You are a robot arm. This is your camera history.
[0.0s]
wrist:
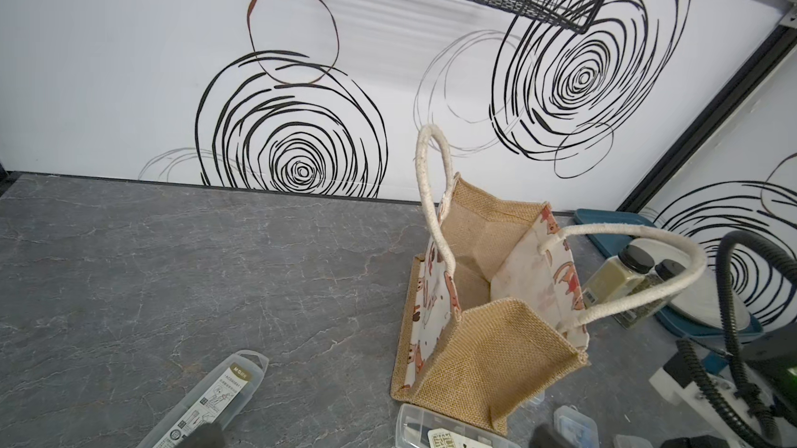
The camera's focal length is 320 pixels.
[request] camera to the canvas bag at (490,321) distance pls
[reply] 284 millimeters
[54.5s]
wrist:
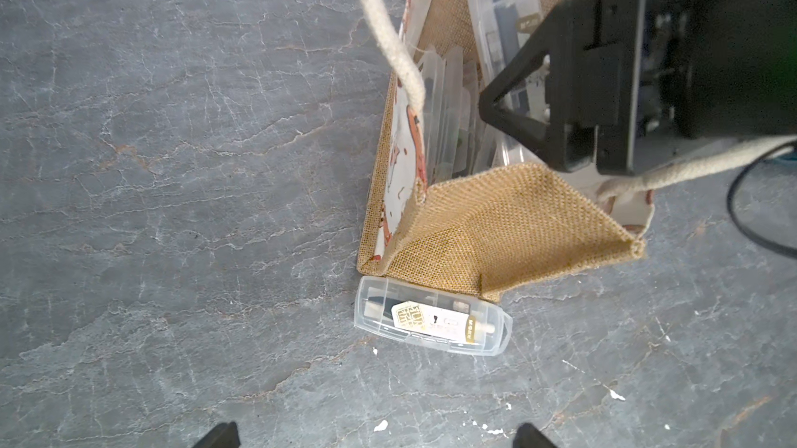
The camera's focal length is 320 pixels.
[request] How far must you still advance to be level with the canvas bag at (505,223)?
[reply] 137 millimeters
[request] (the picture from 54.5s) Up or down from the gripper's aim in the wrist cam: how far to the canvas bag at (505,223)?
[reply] up by 9 millimeters
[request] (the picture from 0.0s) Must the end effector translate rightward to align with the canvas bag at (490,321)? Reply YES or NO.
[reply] YES
